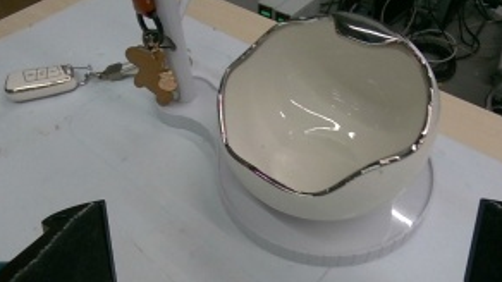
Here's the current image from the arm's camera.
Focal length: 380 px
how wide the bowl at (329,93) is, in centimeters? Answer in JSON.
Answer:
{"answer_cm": 12.4}
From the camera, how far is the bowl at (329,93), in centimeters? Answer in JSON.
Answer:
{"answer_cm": 27.8}
